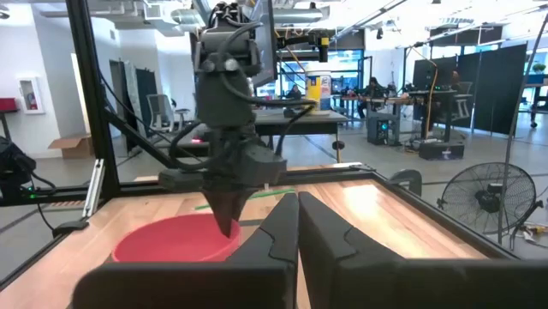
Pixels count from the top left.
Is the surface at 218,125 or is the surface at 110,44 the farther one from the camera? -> the surface at 110,44
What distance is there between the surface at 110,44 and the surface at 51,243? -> 5969 mm
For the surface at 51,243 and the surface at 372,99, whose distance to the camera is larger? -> the surface at 372,99
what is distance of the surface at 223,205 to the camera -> 373 mm
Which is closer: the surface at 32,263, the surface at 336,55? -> the surface at 32,263
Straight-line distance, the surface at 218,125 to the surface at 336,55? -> 5852 mm
